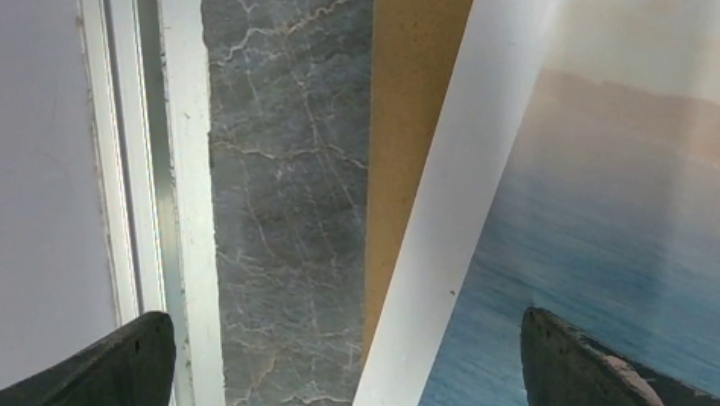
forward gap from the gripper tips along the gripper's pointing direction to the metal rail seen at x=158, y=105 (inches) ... 2.8
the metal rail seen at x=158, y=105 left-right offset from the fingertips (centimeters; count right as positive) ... -5.4
